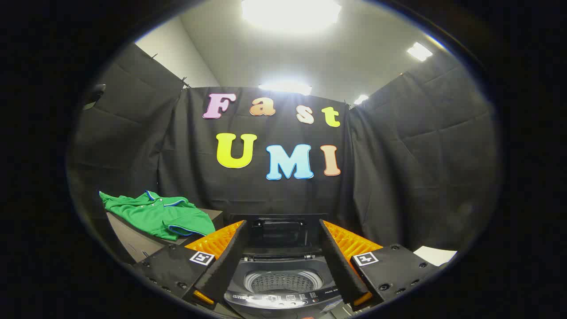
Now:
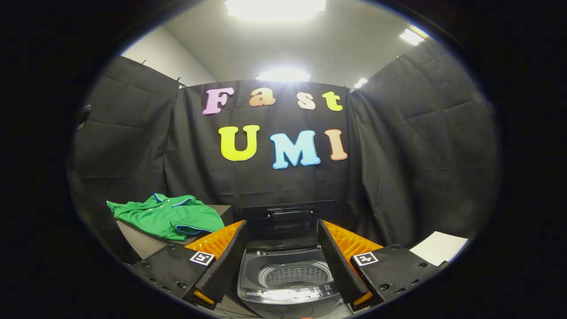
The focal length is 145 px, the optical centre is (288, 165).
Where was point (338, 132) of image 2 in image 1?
[333, 148]
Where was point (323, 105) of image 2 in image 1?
[321, 120]
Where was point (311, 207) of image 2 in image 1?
[301, 219]
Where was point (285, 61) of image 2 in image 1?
[290, 72]
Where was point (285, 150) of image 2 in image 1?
[279, 162]
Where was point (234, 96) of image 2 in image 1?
[235, 103]
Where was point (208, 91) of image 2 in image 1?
[211, 95]
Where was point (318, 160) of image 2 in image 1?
[311, 174]
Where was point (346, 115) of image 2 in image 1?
[343, 131]
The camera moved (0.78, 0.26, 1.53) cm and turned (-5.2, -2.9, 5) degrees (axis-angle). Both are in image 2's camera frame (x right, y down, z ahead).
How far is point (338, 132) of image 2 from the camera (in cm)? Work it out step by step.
In image 1: (333, 148)
Lens distortion: too large to triangulate
Depth: about 116.7 cm
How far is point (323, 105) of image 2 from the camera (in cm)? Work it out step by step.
In image 1: (321, 120)
Lens distortion: too large to triangulate
Depth: about 119.9 cm
